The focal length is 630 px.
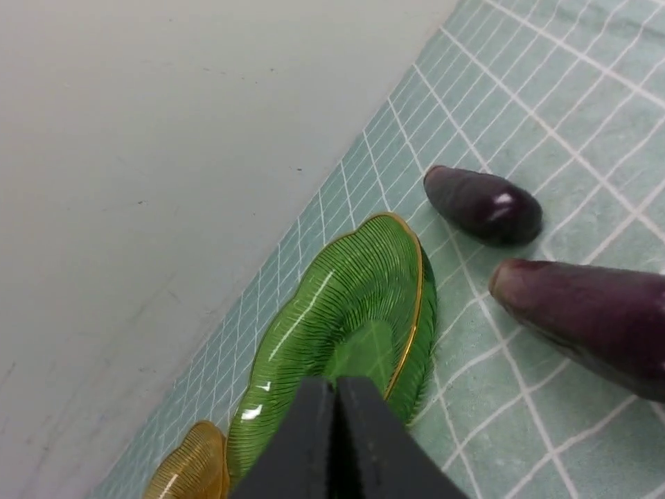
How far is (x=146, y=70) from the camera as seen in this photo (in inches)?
28.55

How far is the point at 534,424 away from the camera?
0.299m

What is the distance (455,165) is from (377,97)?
0.284m

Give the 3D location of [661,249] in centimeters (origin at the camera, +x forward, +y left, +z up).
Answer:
(29.0, -14.9, 0.0)

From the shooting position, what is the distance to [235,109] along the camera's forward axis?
2.489 feet

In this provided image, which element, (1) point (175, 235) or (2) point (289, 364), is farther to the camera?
(1) point (175, 235)

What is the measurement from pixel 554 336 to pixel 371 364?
0.210 meters

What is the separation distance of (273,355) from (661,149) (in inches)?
13.66

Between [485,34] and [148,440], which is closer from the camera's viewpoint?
[485,34]

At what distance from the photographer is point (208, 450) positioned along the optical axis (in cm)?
59.1

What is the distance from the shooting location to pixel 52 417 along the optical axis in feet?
3.269

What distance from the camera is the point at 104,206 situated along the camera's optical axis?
0.810 meters

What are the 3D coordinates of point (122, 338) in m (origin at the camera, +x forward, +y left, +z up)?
(0.925, 0.313, -0.133)

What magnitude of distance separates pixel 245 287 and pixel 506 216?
582 mm

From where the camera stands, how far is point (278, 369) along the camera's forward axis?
54.8 cm

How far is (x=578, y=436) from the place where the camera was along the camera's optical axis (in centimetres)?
27.7

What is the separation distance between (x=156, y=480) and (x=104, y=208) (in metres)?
0.354

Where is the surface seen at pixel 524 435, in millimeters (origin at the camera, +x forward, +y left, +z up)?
(300, -91, -88)

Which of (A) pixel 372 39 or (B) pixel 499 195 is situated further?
(A) pixel 372 39

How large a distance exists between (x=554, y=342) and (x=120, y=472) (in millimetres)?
893

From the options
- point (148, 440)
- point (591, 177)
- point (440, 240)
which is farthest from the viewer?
point (148, 440)

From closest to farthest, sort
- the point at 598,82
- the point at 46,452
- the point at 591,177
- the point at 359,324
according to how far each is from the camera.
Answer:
the point at 591,177
the point at 598,82
the point at 359,324
the point at 46,452

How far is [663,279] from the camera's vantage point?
0.234 metres
